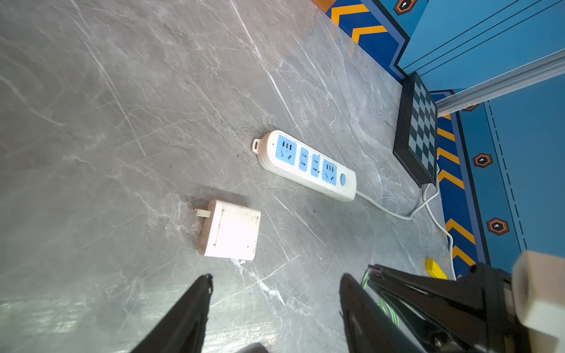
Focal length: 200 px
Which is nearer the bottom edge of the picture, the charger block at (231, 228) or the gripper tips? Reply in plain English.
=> The gripper tips are nearer the bottom of the picture than the charger block at (231, 228).
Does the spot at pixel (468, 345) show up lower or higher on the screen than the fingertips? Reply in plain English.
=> In the picture, the spot at pixel (468, 345) appears lower than the fingertips.
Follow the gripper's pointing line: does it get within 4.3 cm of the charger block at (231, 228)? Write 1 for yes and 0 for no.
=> 0
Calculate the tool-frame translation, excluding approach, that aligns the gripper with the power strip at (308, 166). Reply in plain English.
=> Aligning the claw with the power strip at (308, 166) in the tool frame takes 4.7 cm to the right and 3.7 cm down.
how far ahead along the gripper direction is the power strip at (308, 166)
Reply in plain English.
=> The remaining forward travel before the fingers are even with the power strip at (308, 166) is 20.7 cm.
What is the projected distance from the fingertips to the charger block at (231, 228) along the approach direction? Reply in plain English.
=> Looking down the gripper's axis, the fingertips are behind the charger block at (231, 228) by 10.2 cm.
